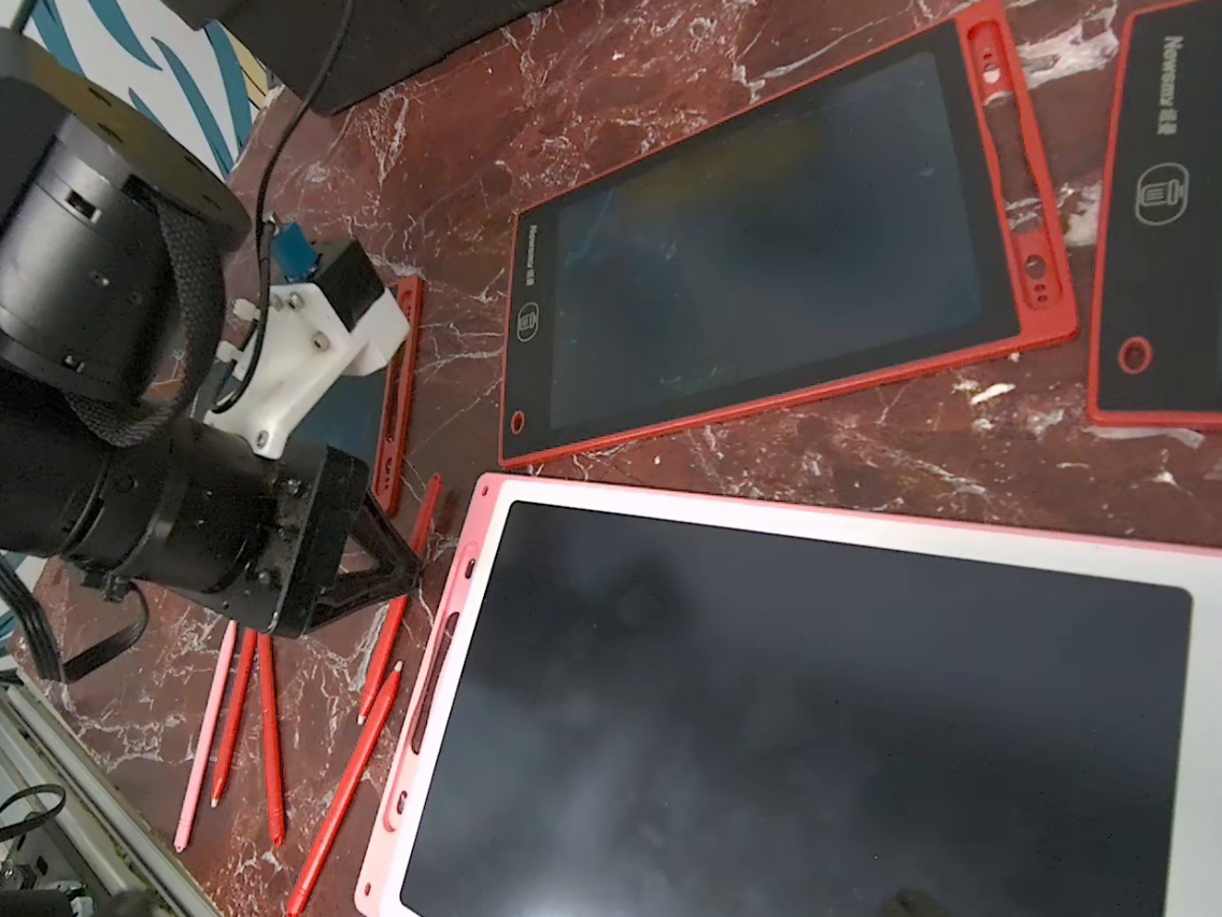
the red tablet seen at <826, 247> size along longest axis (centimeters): 22.3
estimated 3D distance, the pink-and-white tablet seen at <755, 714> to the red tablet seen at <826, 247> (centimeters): 17.2
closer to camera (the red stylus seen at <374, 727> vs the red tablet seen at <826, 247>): red tablet
